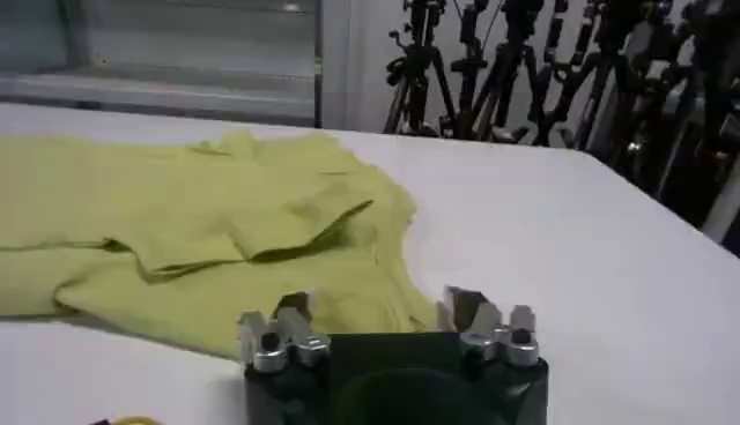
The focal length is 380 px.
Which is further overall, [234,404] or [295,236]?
[295,236]

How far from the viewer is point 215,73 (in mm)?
1202

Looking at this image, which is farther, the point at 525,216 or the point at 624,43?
the point at 624,43

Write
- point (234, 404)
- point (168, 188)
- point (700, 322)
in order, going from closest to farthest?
1. point (234, 404)
2. point (700, 322)
3. point (168, 188)

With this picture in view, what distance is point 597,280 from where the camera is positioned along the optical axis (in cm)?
26.5

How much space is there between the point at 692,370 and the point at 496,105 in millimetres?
1053

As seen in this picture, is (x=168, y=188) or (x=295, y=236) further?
(x=168, y=188)

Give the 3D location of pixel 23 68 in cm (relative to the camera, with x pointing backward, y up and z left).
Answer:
(-103.5, 41.2, 95.6)

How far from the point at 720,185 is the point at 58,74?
184.9 centimetres

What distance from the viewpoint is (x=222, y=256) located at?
249 mm

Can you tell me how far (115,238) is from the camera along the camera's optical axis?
253 millimetres

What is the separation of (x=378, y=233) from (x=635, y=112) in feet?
3.397

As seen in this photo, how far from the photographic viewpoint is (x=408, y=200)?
1.134 ft

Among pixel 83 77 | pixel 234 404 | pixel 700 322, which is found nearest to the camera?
pixel 234 404

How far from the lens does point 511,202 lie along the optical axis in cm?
36.6

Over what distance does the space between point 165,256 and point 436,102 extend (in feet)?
4.299

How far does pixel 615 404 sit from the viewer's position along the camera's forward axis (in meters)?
0.176

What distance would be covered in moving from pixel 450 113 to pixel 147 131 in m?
0.858

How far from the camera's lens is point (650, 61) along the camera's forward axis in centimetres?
93.6

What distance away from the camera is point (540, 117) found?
118.7 centimetres

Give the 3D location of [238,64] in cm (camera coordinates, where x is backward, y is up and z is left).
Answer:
(-130.7, 53.5, 46.7)

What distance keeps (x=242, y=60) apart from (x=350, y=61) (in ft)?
1.267

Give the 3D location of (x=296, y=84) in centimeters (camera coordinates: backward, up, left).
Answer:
(-108.9, 38.5, 22.3)
